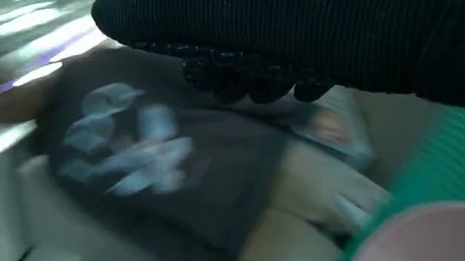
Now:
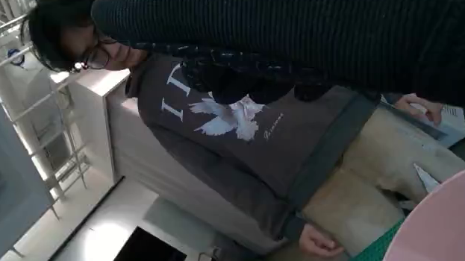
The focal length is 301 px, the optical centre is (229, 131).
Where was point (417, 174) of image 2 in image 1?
[342, 205]
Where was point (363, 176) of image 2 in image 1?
[293, 212]
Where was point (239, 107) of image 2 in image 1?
[157, 158]
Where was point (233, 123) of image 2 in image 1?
[152, 176]
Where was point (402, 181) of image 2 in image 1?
[329, 212]
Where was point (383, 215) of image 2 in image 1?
[317, 249]
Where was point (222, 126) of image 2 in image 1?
[140, 181]
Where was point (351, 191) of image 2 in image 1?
[284, 230]
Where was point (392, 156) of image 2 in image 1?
[316, 188]
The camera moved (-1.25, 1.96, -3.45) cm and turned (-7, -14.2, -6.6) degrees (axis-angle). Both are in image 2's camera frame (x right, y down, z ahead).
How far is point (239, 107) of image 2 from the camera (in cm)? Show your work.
Same point in image 1: (157, 158)
Lens distortion: small
With the camera's turn undone = (157, 158) rotated by (7, 14.2, 6.6) degrees = (232, 117)
Shift in y = 117 - 107 = 10 px
Pixels from centre = 117 - 131 = -14 px
Depth = (focal length × move down - pixels from centre × move ahead) / shift = (301 × 1.96 - (-14) × (-3.45)) / 10 = (589.96 - 48.3) / 10 = 541.66 / 10 = 54.2 cm
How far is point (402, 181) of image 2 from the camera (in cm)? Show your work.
Same point in image 1: (329, 212)
Lens distortion: small
With the camera's turn undone = (329, 212) rotated by (7, 14.2, 6.6) degrees = (407, 197)
Shift in y = 197 - 181 = 16 px
Pixels from centre = 197 - 131 = 66 px
Depth = (focal length × move down - pixels from centre × move ahead) / shift = (301 × 1.96 - 66 × (-3.45)) / 16 = (589.96 - (-227.7)) / 16 = 817.66 / 16 = 51.1 cm
